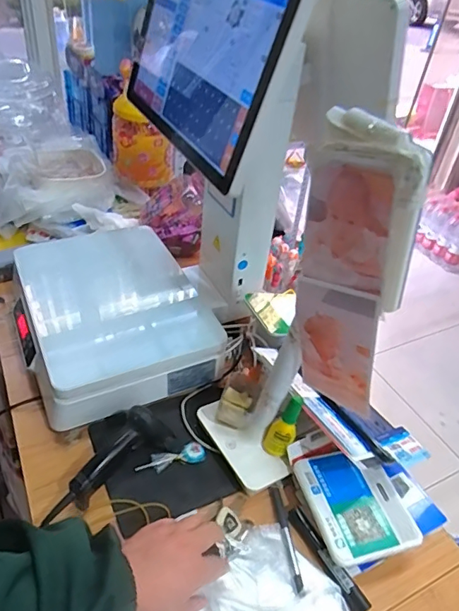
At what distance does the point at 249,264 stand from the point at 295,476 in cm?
35.2

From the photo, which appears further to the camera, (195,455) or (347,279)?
(195,455)

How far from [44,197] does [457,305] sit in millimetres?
2148

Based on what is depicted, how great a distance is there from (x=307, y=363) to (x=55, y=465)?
365mm

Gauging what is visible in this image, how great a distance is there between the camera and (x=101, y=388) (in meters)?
0.643

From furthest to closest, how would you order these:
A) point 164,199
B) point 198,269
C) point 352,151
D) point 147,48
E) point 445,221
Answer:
1. point 445,221
2. point 164,199
3. point 198,269
4. point 147,48
5. point 352,151

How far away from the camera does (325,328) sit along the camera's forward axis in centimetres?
52.7

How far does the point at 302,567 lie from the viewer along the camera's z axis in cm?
55.7

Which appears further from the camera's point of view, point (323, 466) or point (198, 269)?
point (198, 269)

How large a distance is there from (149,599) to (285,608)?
176mm

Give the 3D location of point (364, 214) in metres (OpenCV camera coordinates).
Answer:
(0.129, -0.087, 0.452)

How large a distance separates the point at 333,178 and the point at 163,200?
23.83 inches

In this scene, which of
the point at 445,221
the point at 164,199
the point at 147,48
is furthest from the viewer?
the point at 445,221

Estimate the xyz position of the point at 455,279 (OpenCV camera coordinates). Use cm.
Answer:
(127.1, -14.5, 266.4)

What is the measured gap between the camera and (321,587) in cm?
54.5

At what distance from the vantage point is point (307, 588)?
21.11 inches

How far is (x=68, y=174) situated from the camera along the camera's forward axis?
41.25 inches

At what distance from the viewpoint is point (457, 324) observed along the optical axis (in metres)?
2.349

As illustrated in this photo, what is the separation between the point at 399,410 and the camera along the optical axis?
1933mm

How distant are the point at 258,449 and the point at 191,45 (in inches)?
21.71

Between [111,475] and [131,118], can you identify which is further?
[131,118]

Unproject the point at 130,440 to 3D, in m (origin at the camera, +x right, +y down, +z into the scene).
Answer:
(-0.127, 0.174, 0.609)

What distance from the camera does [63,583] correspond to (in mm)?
379
